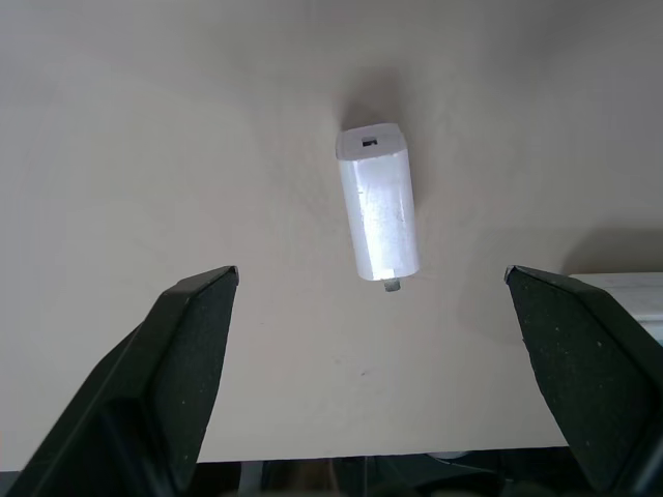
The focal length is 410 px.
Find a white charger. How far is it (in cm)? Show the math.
Location: (379, 215)
Endpoints: (348, 214), (413, 202)
Apparent size = √((413 − 348)² + (214 − 202)²) = 66 px
True size ≈ 2.1 cm
Depth = focal length × true size / apparent size = 410 × 2.1 / 66 = 13.0 cm
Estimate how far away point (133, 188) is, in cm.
16.2
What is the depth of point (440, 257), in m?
0.180
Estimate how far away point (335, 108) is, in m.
0.145
